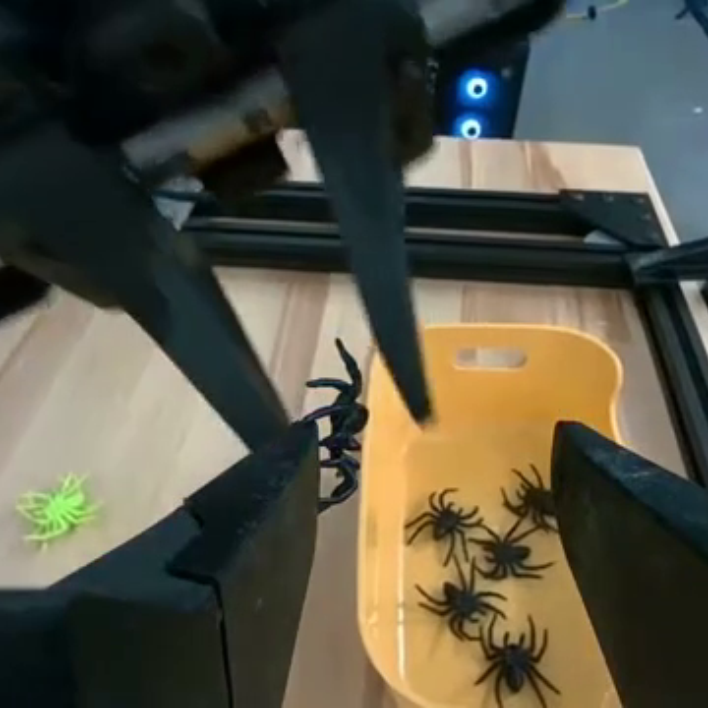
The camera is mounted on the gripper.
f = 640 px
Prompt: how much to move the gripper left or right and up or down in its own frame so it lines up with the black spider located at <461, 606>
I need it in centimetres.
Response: Right by 1.6 cm, down by 12.2 cm

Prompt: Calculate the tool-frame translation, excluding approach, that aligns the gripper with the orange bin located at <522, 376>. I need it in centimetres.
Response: Right by 4.8 cm, down by 5.7 cm

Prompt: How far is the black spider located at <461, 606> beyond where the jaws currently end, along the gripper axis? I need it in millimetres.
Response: 98 mm

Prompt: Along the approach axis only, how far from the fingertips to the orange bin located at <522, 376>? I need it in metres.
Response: 0.170 m

